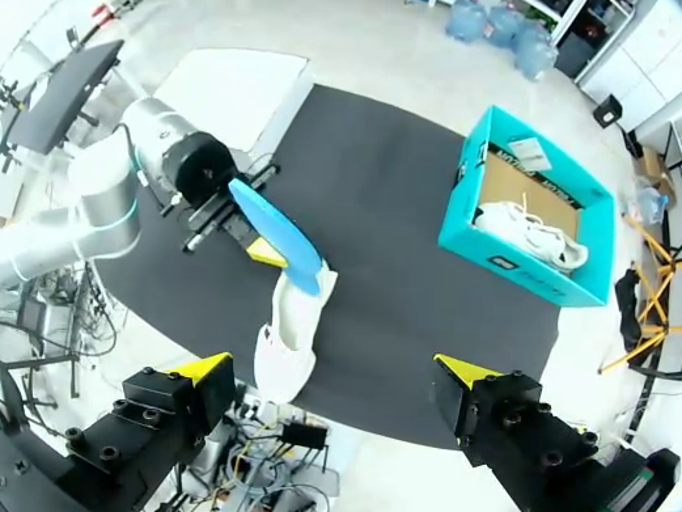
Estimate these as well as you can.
Input: What is the Euclidean distance between the spot at (440, 117) and the spot at (412, 364)?
[a] 59.5 inches
[b] 39.4 inches
Output: a
Input: How far is the spot at (440, 85) from the spot at (270, 58)?
[a] 180.9 inches
[b] 102.0 inches
[c] 57.5 inches
[d] 32.4 inches
Output: c
Input: is the spot at (440, 85) more distant from the lens than the spot at (412, 364)
[a] Yes
[b] No
Output: a
Input: In this picture, how far from the camera is the spot at (440, 117)?
[a] 58.0 inches
[b] 111.7 inches
Output: a
Input: Find out if the spot at (270, 58) is farther than 30 inches from the camera
[a] No
[b] Yes
Output: a
Input: The spot at (224, 426) vs the spot at (551, 231), which is nearer the lens?
[a] the spot at (224, 426)
[b] the spot at (551, 231)
Output: b
Input: What's the camera's distance to the spot at (381, 307)?
[a] 20.8 inches
[b] 9.8 inches
Output: a
